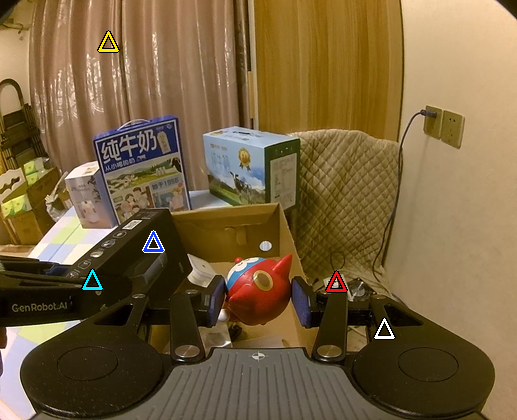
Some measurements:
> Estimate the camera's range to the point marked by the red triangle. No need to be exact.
Approximately 77 cm.
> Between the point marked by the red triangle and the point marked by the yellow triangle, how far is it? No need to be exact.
I'd say 196 cm.
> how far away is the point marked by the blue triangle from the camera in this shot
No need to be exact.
It's 21 cm away.
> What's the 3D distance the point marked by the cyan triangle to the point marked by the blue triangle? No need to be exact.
8 cm or so.
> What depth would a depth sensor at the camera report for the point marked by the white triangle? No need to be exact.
I'd estimate 6 cm.
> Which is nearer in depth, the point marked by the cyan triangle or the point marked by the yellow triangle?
The point marked by the cyan triangle, by the look of it.
